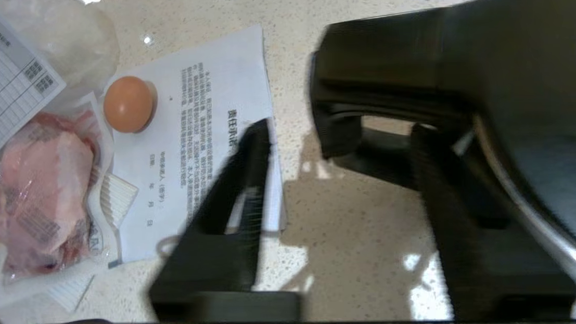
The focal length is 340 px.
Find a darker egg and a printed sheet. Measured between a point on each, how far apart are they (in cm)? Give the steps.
Darker egg: at (128, 103), depth ≈ 32.9 cm
Printed sheet: at (212, 107), depth ≈ 33.4 cm
Offset across the image ≈ 8.1 cm
Depth offset = 33.4 - 32.9 = 0.5 cm
Straight-line distance = √(offset across the image² + depth offset²) = √(8.1² + 0.5²) = 8.1 cm
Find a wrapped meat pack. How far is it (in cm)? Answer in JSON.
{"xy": [40, 196], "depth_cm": 31.2}
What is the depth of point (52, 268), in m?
0.306
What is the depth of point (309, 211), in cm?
27.7
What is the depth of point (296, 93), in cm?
31.1
